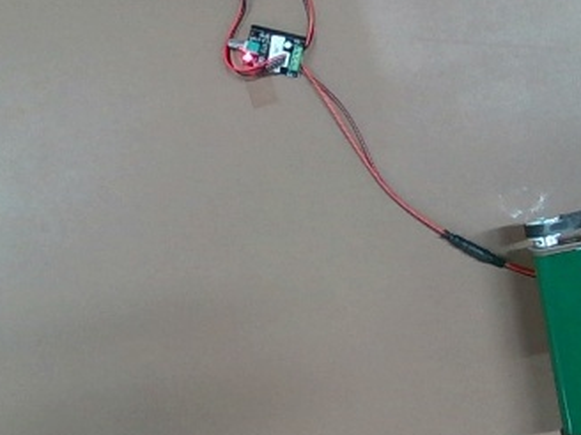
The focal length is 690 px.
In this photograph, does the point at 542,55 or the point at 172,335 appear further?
the point at 172,335

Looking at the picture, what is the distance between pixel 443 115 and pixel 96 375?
15.48 inches

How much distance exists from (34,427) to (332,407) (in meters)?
0.282

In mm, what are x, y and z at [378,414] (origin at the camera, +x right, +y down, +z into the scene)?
(80, 179, 617)

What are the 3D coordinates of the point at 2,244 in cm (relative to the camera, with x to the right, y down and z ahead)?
(-26.4, 2.5, 63.4)

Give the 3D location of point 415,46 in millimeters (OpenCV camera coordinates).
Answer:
(107, -146, 586)

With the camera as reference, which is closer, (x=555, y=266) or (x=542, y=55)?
(x=555, y=266)

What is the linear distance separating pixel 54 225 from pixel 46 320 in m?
0.090

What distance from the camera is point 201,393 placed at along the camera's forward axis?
630 mm

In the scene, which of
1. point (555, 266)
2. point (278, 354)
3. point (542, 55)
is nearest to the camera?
point (555, 266)

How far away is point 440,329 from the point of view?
60.6 centimetres

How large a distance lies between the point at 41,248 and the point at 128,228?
0.276 feet

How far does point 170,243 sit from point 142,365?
117 millimetres

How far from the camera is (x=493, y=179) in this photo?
0.590 m

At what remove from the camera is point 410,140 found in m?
0.594

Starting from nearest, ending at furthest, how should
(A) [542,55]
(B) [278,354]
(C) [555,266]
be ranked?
(C) [555,266]
(A) [542,55]
(B) [278,354]

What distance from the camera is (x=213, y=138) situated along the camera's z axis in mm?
609

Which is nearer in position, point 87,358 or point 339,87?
point 339,87

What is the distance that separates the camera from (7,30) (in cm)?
61.6

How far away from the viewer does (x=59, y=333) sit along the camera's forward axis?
63.7cm

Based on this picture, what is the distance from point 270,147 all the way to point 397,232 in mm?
134

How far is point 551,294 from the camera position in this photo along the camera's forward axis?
0.529 metres

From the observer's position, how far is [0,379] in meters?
0.646
